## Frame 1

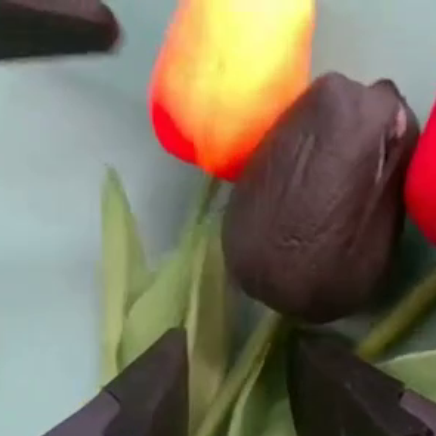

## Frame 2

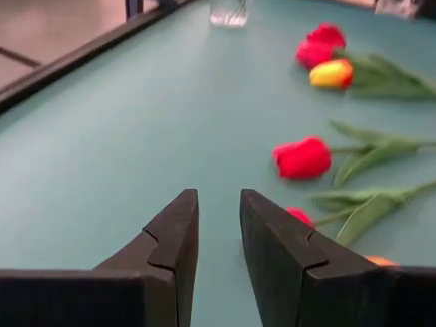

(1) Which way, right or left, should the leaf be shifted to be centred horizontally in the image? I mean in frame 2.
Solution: left
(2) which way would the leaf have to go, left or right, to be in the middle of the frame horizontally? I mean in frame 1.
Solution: right
